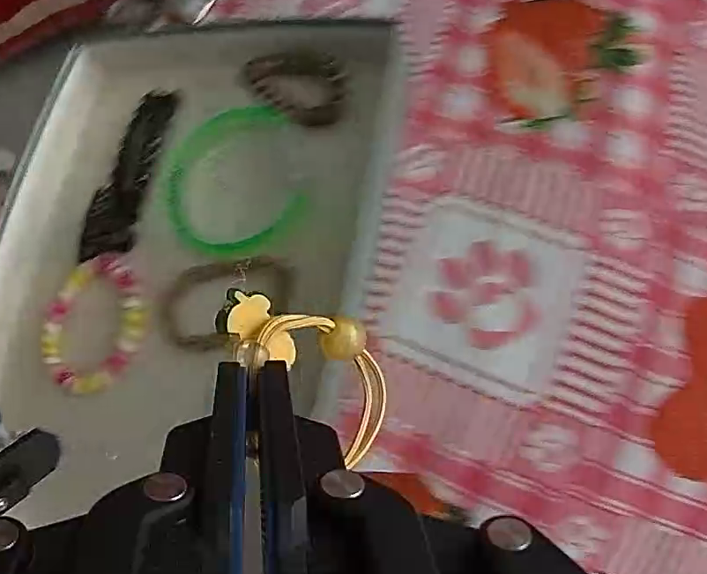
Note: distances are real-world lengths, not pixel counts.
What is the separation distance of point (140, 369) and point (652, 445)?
23.5 centimetres

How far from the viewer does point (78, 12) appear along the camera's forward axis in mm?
1011

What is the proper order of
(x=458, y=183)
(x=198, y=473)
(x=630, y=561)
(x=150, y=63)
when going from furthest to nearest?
1. (x=150, y=63)
2. (x=458, y=183)
3. (x=630, y=561)
4. (x=198, y=473)

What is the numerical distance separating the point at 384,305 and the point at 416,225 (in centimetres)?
3.8

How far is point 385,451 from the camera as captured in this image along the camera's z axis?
219mm

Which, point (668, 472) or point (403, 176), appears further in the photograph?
point (403, 176)

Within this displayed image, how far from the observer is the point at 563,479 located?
198mm

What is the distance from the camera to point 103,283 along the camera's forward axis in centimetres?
26.5

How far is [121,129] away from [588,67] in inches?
10.41

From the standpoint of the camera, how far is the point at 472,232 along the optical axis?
231 mm

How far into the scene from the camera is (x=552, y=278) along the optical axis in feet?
0.716

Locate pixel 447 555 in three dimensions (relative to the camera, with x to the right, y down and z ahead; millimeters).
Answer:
(16, 40, 75)

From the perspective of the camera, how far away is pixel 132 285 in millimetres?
256

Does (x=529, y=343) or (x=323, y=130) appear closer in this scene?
(x=529, y=343)

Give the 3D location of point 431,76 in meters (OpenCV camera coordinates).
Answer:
(0.042, -0.103, 0.255)

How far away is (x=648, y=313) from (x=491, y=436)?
0.271 feet

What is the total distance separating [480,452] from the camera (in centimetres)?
20.9

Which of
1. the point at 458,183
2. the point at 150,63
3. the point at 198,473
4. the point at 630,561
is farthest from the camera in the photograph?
the point at 150,63

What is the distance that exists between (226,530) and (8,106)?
4.686 ft

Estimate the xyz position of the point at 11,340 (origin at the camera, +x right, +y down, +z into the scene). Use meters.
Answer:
(-0.201, 0.036, 0.276)

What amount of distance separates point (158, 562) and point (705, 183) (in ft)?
0.820

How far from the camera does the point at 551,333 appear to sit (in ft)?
0.699
